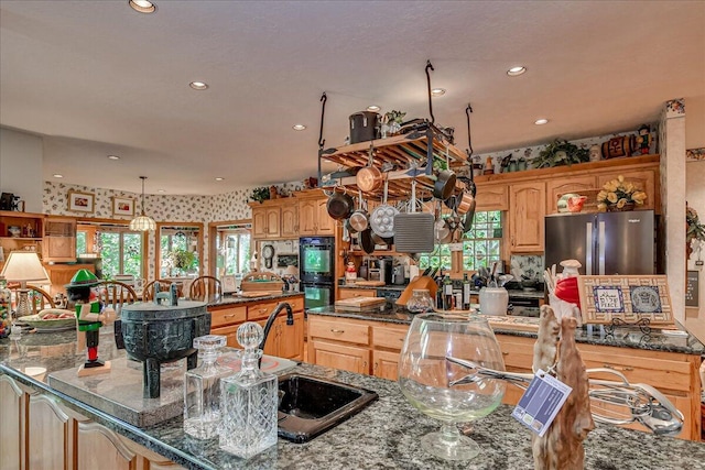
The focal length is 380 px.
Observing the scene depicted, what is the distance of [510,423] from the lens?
1.07 m

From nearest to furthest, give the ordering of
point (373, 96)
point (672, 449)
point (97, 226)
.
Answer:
1. point (672, 449)
2. point (373, 96)
3. point (97, 226)

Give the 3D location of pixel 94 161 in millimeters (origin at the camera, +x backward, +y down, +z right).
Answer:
(-5102, -997, -3489)

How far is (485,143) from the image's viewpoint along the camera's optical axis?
14.4 feet

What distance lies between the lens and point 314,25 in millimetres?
2053

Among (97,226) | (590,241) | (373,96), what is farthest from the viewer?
(97,226)

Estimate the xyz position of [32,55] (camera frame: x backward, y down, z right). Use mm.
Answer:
(-2350, -1117, -1991)

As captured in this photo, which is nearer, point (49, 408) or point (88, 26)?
point (49, 408)

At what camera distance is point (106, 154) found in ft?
15.6

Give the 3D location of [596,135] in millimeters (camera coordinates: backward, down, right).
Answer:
(-4055, -1064, 2619)

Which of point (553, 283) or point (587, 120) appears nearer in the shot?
point (553, 283)

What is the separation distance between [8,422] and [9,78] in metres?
2.31

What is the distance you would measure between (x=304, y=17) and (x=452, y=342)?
181cm

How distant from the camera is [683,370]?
1871 mm

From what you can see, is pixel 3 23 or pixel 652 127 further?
pixel 652 127

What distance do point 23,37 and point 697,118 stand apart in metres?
5.32

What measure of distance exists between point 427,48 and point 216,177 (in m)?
4.83

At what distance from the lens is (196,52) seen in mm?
2326

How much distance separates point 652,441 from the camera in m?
0.96

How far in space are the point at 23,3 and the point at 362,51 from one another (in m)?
1.74

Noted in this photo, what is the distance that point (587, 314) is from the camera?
2.12 meters

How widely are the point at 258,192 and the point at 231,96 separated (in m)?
3.86

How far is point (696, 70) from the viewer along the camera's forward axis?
2.59 m
